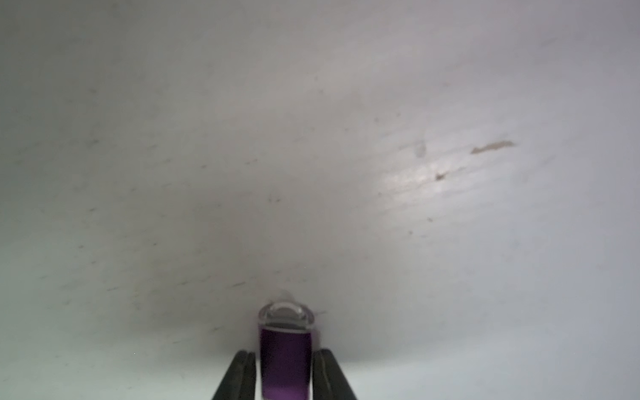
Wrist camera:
What's the range from the camera to the small purple usb flash drive at 286,364? A rough figure will do. ~94 mm
Is distance camera to the spot at pixel 287,239 smaller than 190 mm? Yes
Range to the spot at pixel 324,391? A rough figure will do. ~76 mm
So how far away from us is the spot at pixel 508,91 in this picture? A rough figure will do. ~70 mm
Which of the spot at pixel 503,345 and the spot at pixel 488,104 is the camera farther from? The spot at pixel 503,345
